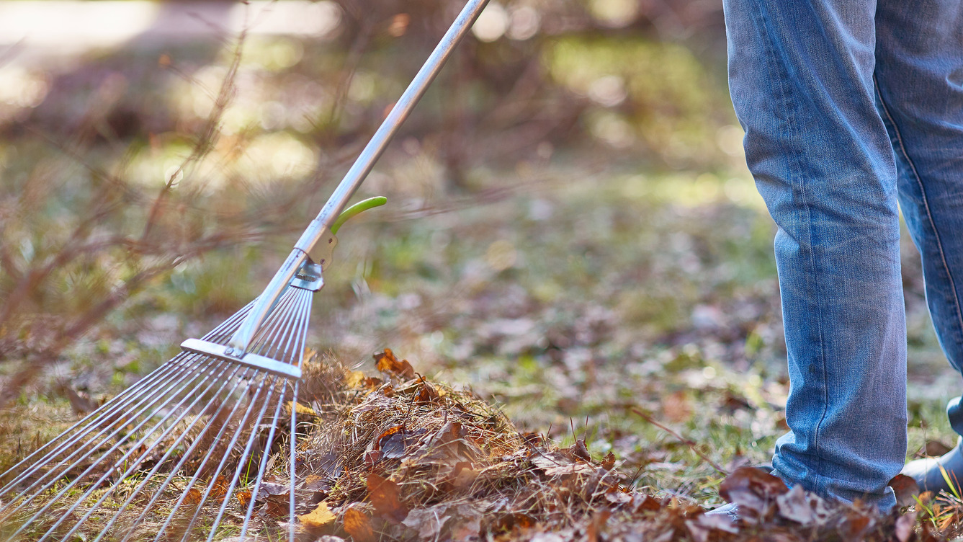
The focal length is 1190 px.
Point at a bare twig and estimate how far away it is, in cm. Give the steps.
Pixel: (681, 440)
Endpoints: (633, 407), (727, 473)
Apparent size = sqrt((727 - 633)^2 + (473 - 407)^2) = 115 px
Physical size: about 17.0 cm
Depth = focal length * physical size / apparent size = 1190 * 17.0 / 115 = 175.9 cm
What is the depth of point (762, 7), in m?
1.472
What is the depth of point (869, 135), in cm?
150.8
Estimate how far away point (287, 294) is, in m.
1.700
